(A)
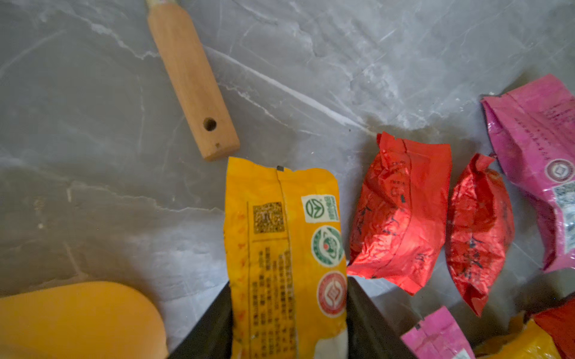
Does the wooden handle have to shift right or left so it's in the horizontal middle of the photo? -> Right.
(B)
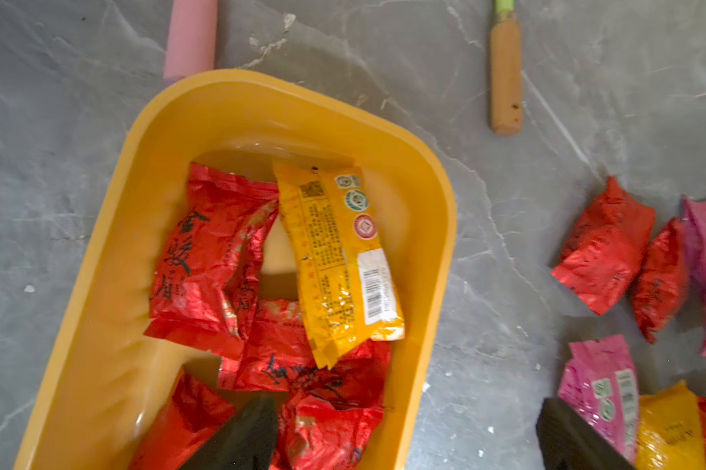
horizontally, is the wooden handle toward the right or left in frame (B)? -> Right.
